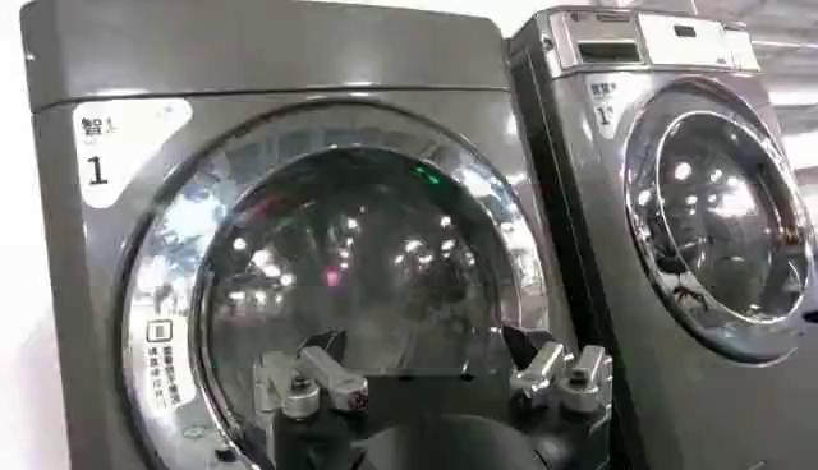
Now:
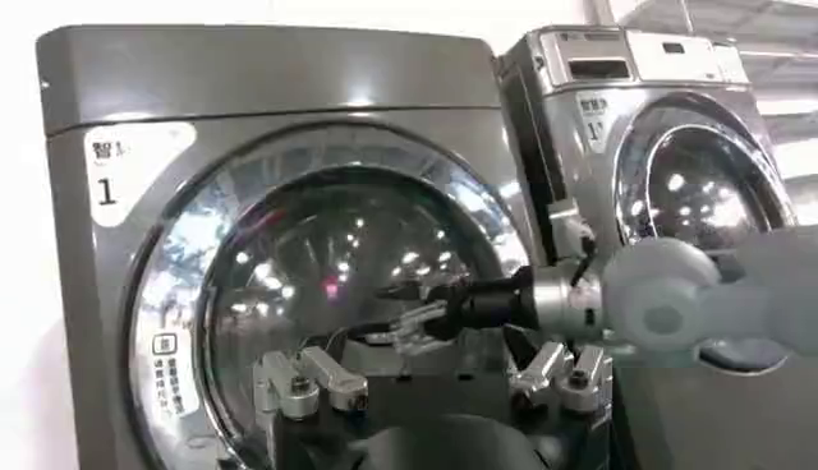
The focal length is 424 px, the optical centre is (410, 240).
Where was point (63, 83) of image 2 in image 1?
[49, 55]
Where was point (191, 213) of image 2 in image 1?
[186, 195]
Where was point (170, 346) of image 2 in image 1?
[165, 333]
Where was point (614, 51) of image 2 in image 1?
[624, 34]
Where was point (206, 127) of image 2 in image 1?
[203, 104]
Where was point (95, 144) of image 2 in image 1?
[84, 121]
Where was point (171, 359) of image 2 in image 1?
[167, 347]
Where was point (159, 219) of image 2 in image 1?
[152, 200]
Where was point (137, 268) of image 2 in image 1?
[129, 254]
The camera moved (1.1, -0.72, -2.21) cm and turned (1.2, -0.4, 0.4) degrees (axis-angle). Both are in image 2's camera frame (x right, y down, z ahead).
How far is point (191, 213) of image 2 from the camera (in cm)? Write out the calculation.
Same point in image 1: (186, 195)
Lens distortion: small
Without the rotation = (186, 195) rotated by (-1.2, 0.4, -0.4) degrees = (190, 206)
Shift in y = 206 - 213 = -7 px, too small to triangulate
Depth by eye: about 50.6 cm
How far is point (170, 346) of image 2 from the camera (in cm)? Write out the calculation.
Same point in image 1: (165, 333)
Lens distortion: small
Without the rotation = (165, 333) rotated by (-1.2, 0.4, -0.4) degrees = (168, 344)
Shift in x = 168 - 170 = -2 px, too small to triangulate
Depth by eye: about 48.1 cm
